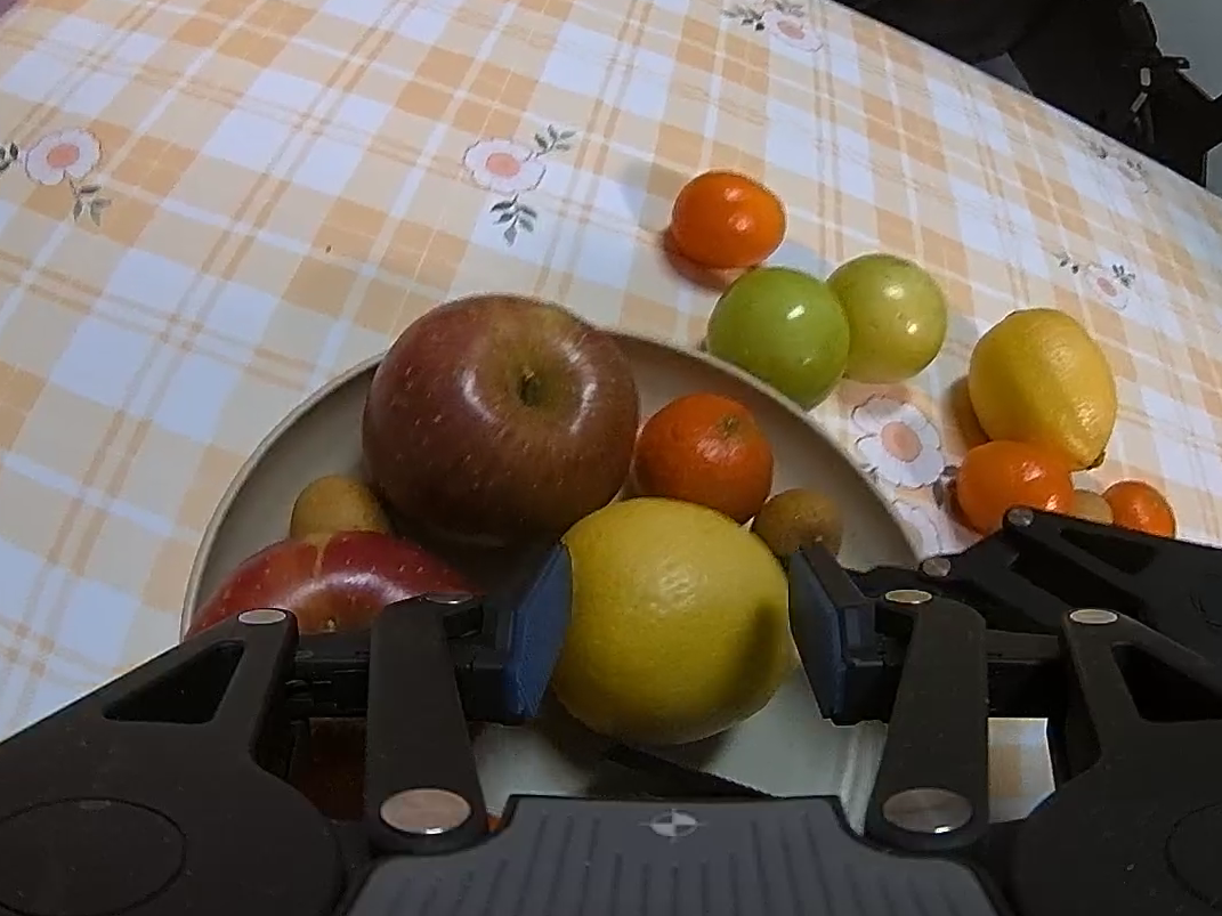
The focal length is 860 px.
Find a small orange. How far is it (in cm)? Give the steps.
Position in the image: (723, 216)
Edges: (673, 210), (784, 231)
Size in the image = sqrt((784 - 673)^2 + (231 - 210)^2) = 113 px
Physical size: about 4.1 cm
Distance from the camera = focal length * physical size / size in the image = 860 * 4.1 / 113 = 31.2 cm
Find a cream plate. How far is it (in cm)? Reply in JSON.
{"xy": [786, 752], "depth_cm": 20.9}
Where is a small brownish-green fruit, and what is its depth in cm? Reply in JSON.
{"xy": [799, 515], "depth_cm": 22.5}
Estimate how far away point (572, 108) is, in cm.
34.3
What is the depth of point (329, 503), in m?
0.181
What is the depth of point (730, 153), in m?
0.362
